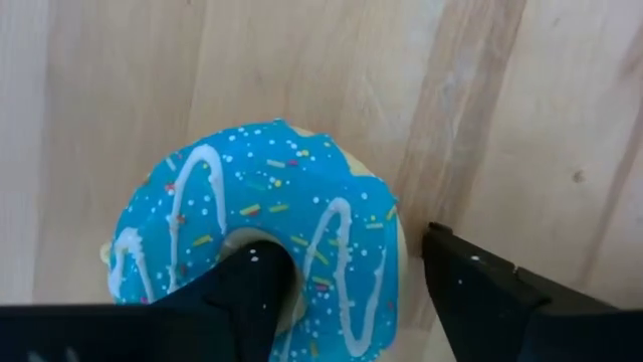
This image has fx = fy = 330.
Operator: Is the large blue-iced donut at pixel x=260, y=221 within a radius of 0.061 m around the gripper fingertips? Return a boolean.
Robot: true
